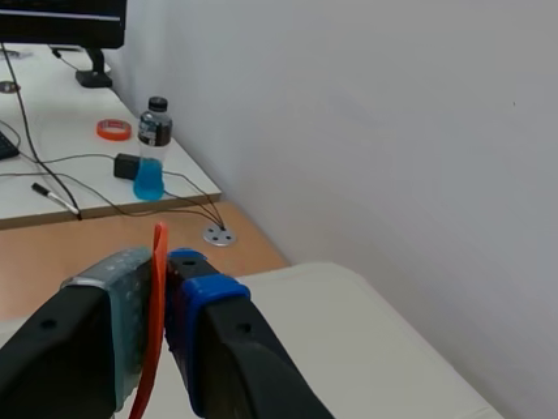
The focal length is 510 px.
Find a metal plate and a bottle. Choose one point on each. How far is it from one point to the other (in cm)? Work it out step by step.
Metal plate: at (219, 236), depth ≈ 107.7 cm
Bottle: at (155, 122), depth ≈ 102.4 cm
Offset in the image plane ≈ 26.2 cm
Depth offset = 107.7 - 102.4 = 5.3 cm
Distance = √(offset in the image plane² + depth offset²) = √(26.2² + 5.3²) = 26.7 cm
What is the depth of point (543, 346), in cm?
61.1
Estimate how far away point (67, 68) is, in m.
1.66
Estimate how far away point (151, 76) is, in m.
1.46
